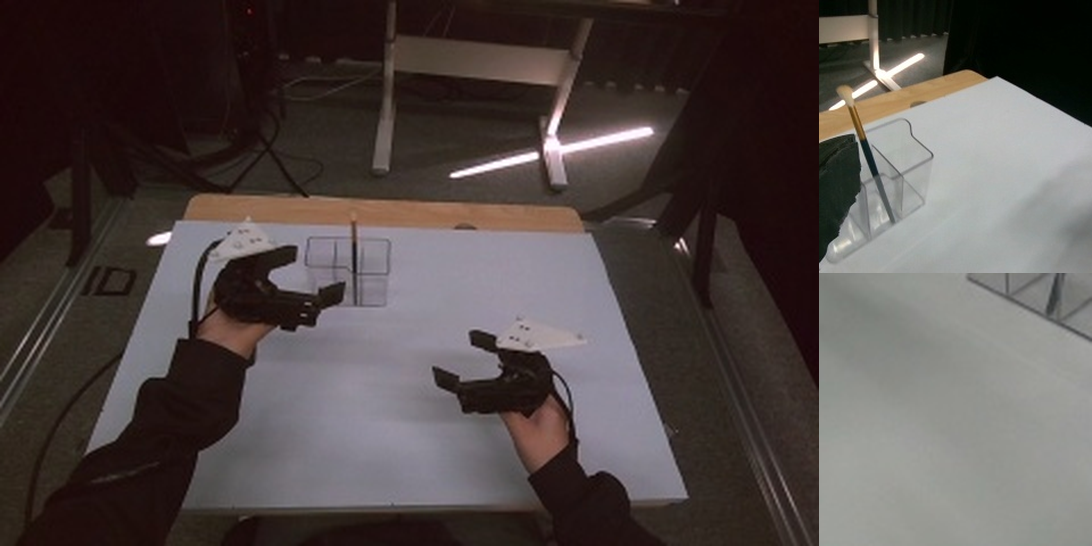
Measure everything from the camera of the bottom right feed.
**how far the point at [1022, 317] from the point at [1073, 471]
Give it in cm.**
about 12.0 cm

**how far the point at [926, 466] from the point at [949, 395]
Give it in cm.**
about 4.8 cm

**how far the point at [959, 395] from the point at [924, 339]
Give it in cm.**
about 5.5 cm

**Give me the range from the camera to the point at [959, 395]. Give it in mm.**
about 297 mm

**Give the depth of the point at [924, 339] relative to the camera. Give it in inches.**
about 13.1 in

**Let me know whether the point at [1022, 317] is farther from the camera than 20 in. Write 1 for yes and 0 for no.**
0

